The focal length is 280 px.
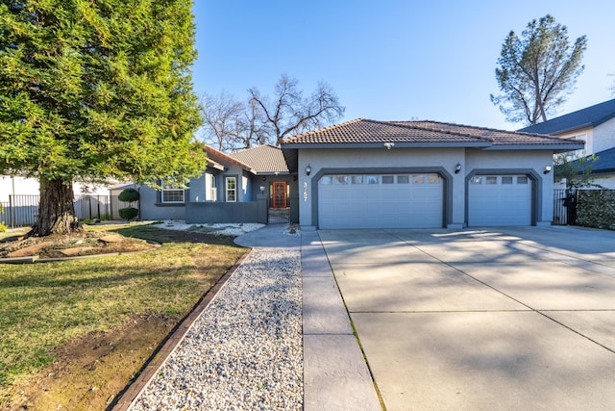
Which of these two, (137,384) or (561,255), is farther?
(561,255)

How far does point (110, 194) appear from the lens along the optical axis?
16.5 meters

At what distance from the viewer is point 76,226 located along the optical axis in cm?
772

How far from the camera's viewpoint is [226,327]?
123 inches

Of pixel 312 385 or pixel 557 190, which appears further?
pixel 557 190

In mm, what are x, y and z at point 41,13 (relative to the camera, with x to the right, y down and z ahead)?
(-5321, -3829, 5566)

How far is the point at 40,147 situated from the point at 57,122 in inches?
25.9

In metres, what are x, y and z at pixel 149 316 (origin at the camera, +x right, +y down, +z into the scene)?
(-1.95, 1.37, 3.44)

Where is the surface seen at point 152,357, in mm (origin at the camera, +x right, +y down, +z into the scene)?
(-1420, 1389, 2543)

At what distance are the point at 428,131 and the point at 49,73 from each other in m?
11.5

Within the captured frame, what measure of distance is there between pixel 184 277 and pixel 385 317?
359cm

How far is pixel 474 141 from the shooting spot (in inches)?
391

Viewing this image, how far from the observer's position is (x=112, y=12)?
633 cm

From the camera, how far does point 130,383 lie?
86.1 inches

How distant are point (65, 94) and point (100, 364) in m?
5.85

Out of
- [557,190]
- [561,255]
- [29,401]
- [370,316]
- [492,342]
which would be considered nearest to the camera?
[29,401]

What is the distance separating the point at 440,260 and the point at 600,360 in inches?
141

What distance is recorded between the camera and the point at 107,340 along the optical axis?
2881 mm

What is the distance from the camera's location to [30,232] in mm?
7414

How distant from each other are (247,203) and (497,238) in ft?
32.9

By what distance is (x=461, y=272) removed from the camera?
16.7 ft

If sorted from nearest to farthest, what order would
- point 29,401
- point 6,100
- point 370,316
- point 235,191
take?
point 29,401 → point 370,316 → point 6,100 → point 235,191

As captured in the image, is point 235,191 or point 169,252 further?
point 235,191
